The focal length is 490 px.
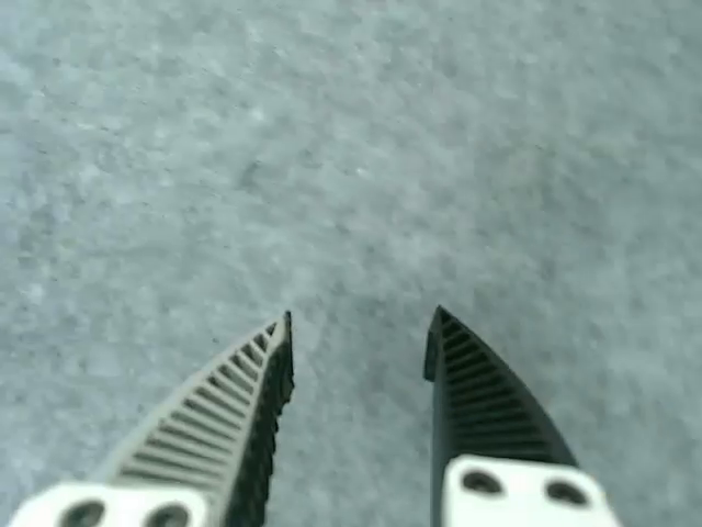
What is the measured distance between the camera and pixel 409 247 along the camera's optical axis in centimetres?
18.1

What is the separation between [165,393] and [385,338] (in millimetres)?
77

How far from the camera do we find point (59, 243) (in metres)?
0.172

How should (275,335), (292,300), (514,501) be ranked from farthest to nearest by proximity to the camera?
(292,300) > (275,335) > (514,501)

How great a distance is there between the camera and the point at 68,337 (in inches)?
6.66

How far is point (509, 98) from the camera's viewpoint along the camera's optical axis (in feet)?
0.629

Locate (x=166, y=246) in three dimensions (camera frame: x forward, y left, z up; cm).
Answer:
(17.4, 6.4, 0.6)

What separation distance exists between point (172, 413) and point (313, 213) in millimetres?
101

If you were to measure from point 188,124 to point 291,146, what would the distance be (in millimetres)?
38

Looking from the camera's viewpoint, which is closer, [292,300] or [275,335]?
[275,335]

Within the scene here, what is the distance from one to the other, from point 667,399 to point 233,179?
0.176 metres

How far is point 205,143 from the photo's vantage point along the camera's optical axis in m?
0.181

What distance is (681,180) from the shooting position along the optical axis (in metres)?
0.192

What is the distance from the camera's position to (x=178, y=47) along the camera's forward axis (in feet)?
0.607

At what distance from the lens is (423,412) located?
0.565 feet

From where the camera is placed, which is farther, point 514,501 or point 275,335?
point 275,335

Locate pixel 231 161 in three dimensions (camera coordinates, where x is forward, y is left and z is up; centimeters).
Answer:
(18.0, 4.3, 3.7)

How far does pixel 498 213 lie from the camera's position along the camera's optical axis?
0.607 feet

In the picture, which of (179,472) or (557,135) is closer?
(179,472)

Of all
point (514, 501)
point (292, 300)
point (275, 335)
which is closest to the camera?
point (514, 501)

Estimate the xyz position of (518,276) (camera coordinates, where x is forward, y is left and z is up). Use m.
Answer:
(0.182, -0.062, -0.004)

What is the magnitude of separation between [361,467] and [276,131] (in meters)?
0.123

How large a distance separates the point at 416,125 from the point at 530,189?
49 mm
